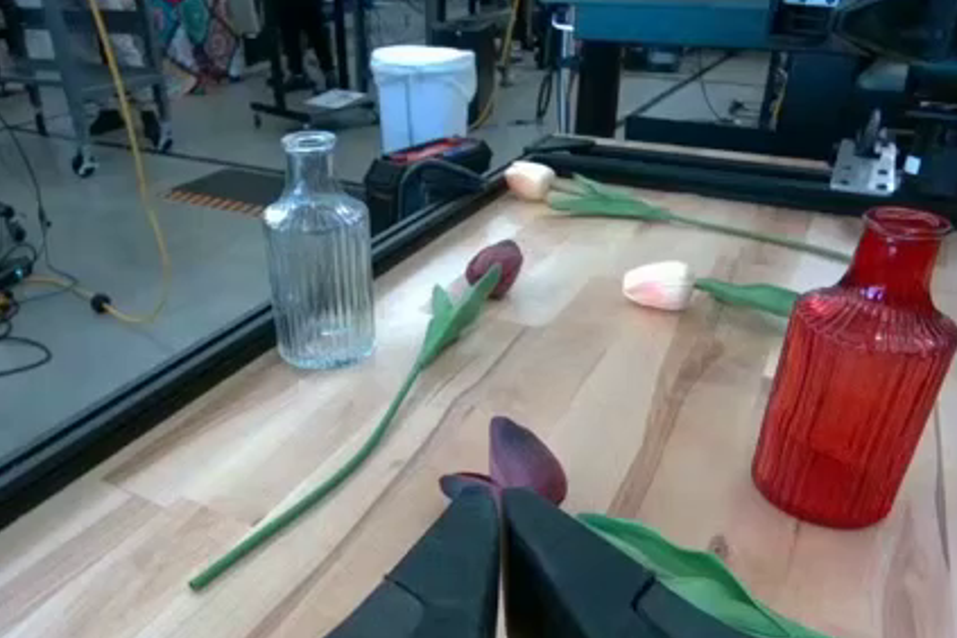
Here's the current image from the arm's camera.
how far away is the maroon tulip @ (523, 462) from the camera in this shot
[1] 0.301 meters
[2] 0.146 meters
[1] 0.301 meters
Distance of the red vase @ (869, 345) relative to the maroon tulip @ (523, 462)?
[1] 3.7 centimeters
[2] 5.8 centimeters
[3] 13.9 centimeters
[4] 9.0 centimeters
[3] 13.9 centimeters
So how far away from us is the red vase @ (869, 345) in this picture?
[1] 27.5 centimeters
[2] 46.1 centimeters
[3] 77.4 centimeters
[1] 27.5 centimeters
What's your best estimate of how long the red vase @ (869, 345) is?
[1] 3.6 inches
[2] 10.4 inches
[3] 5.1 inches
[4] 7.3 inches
[3] 5.1 inches
